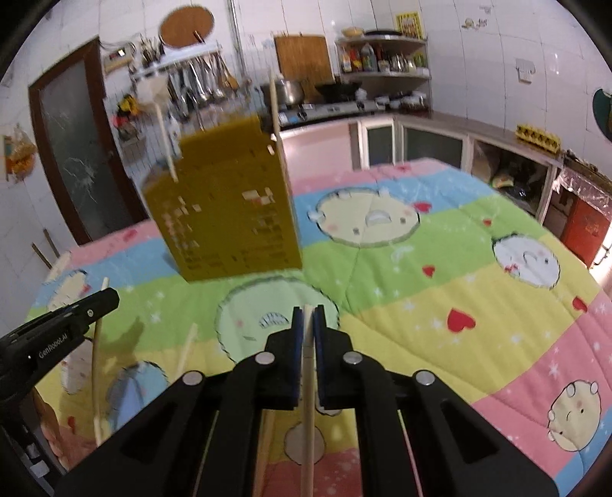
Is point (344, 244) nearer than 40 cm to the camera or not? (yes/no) yes
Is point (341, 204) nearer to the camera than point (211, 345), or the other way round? point (211, 345)
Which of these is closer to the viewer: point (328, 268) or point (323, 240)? point (328, 268)
